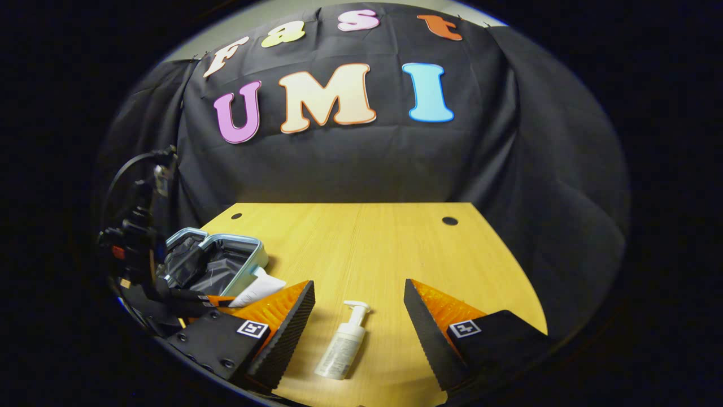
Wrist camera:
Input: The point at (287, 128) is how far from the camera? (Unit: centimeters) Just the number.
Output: 63.9
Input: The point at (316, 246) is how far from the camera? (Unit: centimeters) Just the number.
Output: 53.7
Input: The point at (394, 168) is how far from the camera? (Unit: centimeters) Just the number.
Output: 69.3
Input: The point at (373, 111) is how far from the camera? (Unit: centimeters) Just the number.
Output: 59.5
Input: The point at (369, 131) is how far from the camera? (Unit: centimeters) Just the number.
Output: 63.4
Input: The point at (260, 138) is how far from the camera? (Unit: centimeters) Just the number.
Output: 66.3
